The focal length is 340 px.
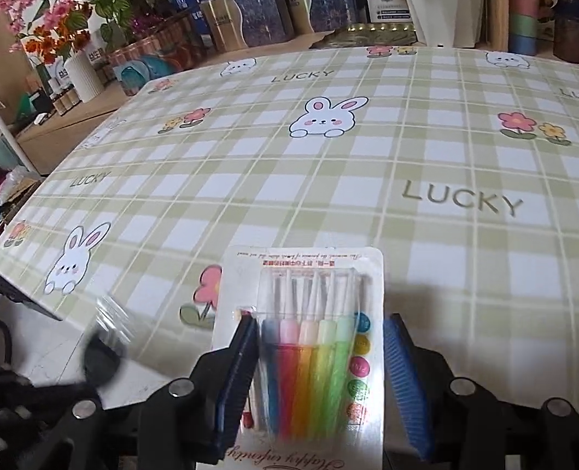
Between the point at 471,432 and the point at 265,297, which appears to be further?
the point at 265,297

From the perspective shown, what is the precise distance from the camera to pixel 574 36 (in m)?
0.375

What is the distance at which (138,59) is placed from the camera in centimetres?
71.9

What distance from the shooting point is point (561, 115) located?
264 mm

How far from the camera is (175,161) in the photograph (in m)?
0.372

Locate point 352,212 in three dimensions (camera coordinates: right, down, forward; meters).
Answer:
(0.046, -0.017, 0.241)

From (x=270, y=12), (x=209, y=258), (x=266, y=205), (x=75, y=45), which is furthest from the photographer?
(x=75, y=45)

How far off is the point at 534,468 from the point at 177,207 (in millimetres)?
314

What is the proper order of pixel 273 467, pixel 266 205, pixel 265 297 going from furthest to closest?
pixel 266 205
pixel 265 297
pixel 273 467

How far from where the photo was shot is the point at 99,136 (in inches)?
21.63

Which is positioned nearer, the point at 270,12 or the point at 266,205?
the point at 266,205

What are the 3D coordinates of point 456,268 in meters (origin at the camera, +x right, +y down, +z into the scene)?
(0.102, 0.020, 0.188)

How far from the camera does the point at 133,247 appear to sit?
11.21 inches

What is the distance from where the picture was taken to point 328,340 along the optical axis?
11.9 cm

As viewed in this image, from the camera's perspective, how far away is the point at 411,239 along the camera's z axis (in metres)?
0.211

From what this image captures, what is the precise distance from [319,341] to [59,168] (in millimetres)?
618

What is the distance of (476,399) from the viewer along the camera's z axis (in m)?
0.066

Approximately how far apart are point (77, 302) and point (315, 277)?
23.9cm

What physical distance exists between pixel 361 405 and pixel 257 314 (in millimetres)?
54

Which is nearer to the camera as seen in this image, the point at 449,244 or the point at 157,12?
the point at 449,244

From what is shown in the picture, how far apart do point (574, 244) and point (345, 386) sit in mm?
189

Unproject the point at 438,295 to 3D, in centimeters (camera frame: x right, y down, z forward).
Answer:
(8.6, 3.5, 17.9)

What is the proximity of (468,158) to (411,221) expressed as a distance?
0.091 meters
